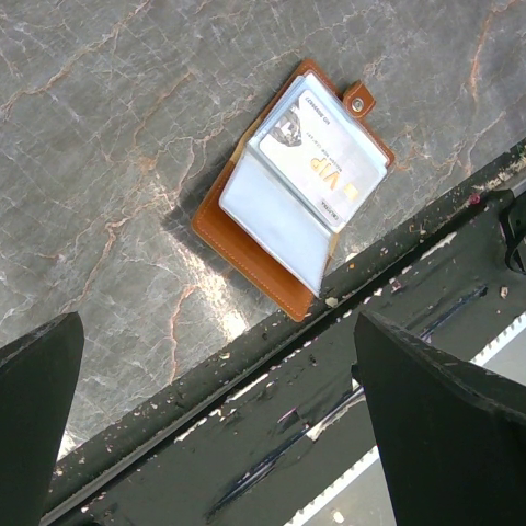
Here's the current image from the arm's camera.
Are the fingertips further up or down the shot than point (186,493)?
up

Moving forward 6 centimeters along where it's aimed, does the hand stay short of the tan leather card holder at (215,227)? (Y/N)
Y

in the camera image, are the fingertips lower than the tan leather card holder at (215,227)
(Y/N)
Y

